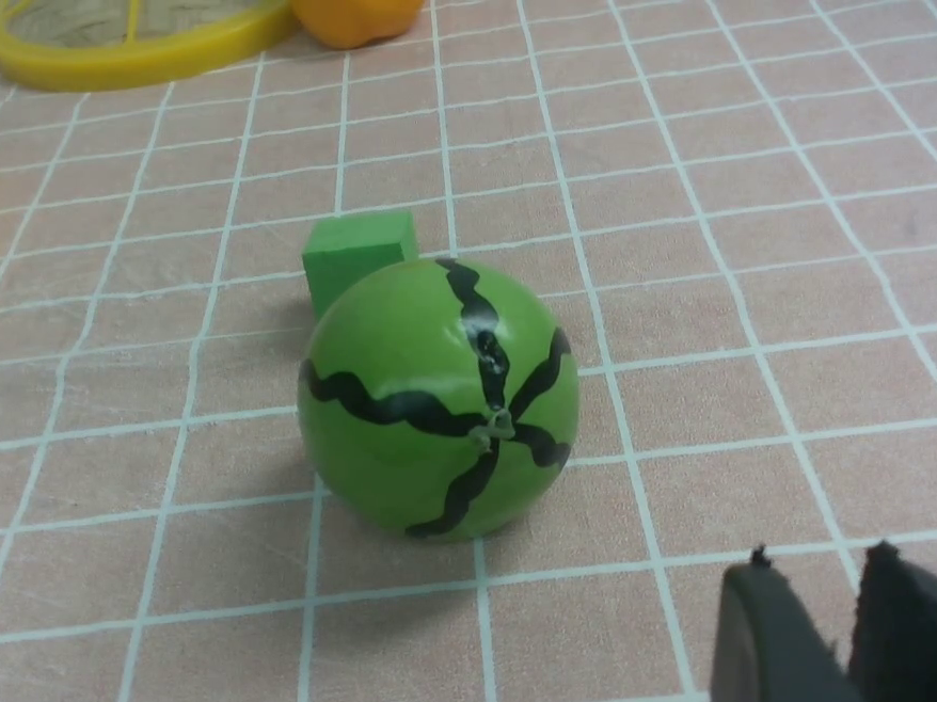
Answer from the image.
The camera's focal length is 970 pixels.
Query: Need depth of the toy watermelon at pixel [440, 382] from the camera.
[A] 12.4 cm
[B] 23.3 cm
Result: [B] 23.3 cm
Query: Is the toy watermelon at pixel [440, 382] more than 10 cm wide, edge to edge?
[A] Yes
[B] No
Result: [B] No
